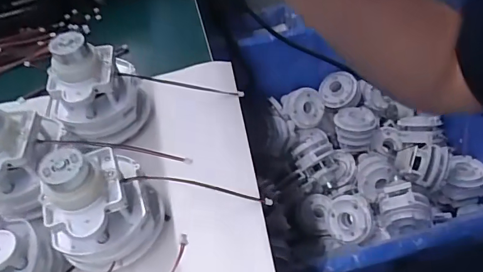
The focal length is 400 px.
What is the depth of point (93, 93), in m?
0.277
